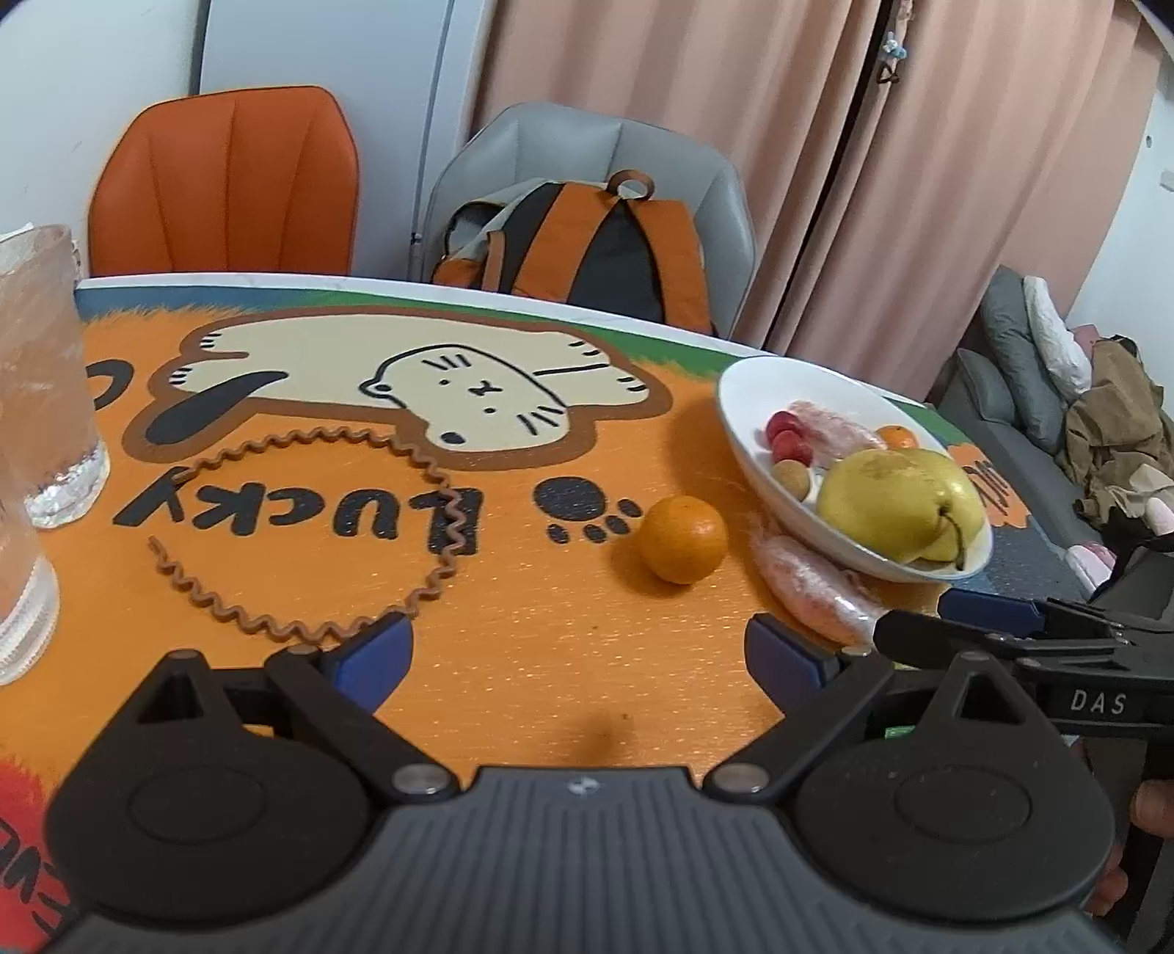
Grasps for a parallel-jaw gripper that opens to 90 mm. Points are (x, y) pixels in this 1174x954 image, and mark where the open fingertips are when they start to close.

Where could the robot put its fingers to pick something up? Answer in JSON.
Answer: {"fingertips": [[634, 520], [721, 594]]}

